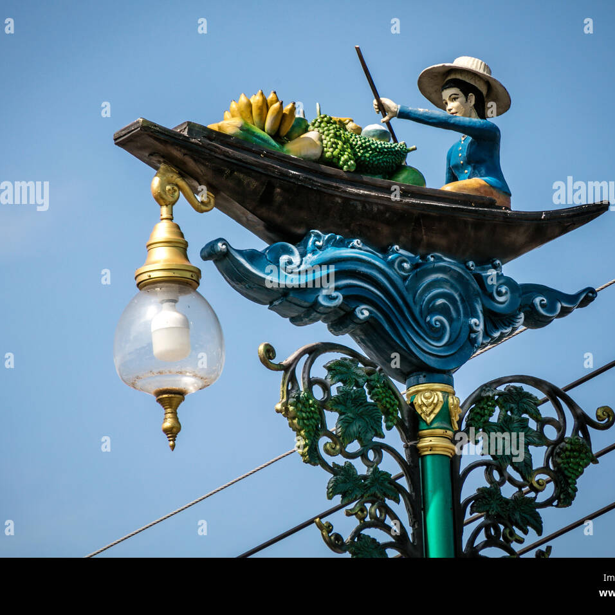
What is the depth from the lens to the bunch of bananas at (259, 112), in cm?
712.5
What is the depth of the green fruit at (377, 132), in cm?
762.5
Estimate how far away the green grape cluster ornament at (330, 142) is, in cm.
730.9
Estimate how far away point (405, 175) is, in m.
7.59
